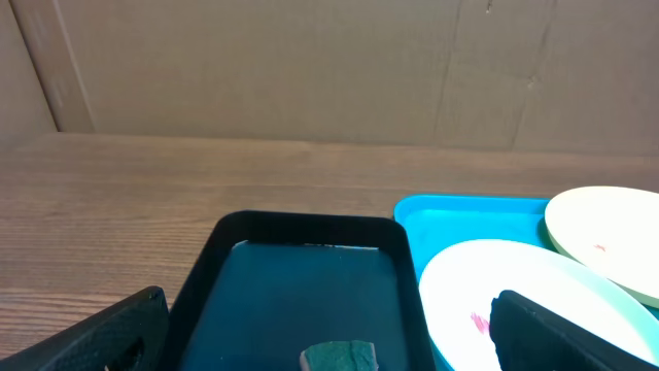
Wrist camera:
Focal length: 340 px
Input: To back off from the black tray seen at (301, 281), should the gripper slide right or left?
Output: right
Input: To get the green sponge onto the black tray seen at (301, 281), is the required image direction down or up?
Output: up
